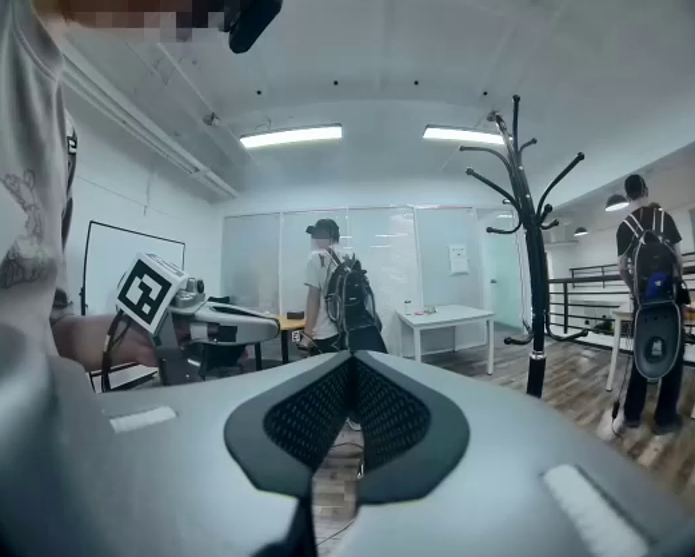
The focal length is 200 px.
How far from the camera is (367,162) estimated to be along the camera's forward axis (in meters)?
2.944

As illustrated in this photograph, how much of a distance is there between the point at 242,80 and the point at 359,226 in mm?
2572

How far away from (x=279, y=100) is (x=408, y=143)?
205.2 centimetres

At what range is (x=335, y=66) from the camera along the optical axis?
157.4cm

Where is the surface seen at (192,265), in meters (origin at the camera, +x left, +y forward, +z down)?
(2.222, 2.517, -0.136)

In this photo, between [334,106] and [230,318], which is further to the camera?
[334,106]

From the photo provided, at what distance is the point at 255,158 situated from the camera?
8.871 ft

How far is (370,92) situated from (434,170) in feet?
5.357

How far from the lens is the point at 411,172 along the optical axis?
2.915m

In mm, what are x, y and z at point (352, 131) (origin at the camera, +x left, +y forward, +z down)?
(-58, 2520, -2170)

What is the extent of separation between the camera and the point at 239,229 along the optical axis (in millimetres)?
3048

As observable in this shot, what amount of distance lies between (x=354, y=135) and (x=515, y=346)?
4.047 metres

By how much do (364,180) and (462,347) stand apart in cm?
307.9

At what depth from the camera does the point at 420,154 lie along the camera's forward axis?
281.0 centimetres

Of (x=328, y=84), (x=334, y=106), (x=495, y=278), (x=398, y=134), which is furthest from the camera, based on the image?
(x=495, y=278)

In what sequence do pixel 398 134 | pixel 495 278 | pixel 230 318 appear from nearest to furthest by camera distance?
pixel 230 318, pixel 398 134, pixel 495 278

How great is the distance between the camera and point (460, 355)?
2617mm

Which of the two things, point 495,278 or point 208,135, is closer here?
point 208,135

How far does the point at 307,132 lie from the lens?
1791mm

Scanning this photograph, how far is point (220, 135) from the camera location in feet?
7.202

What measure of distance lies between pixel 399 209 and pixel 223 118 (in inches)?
118.65

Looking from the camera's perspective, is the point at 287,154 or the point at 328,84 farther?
the point at 287,154

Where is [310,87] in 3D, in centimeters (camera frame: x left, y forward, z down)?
(50.7, 184.1, -234.6)
